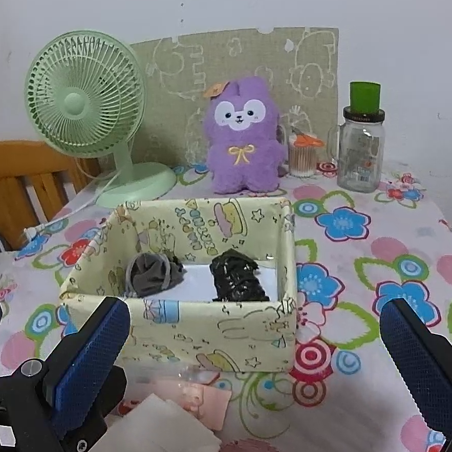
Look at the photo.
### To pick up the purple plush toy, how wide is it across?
The purple plush toy: about 12.2 cm.

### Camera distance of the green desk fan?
I'd say 38.7 cm.

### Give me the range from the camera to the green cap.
45.4 cm from the camera.

